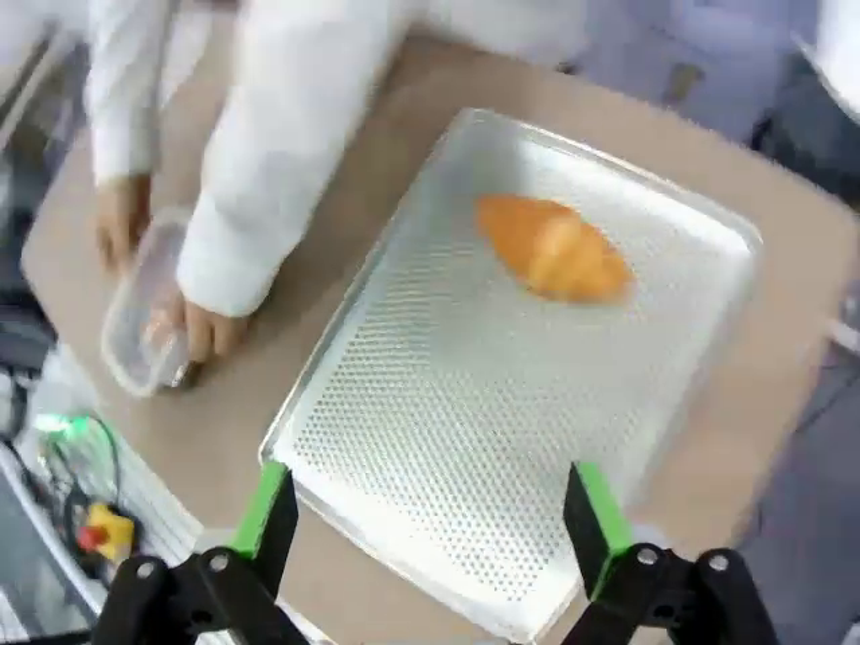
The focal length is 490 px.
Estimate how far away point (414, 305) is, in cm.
43.8
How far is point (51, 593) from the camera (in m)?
0.669
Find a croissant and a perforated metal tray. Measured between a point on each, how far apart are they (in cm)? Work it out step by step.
Croissant: at (562, 258), depth: about 36.0 cm
Perforated metal tray: at (449, 397), depth: about 41.1 cm
Gap across the image: about 14.0 cm
Depth gap = 41.1 - 36.0 = 5.1 cm
Total distance = sqrt(gap across the image^2 + depth gap^2) = sqrt(14.0^2 + 5.1^2) = 14.9 cm
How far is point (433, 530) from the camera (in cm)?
39.0
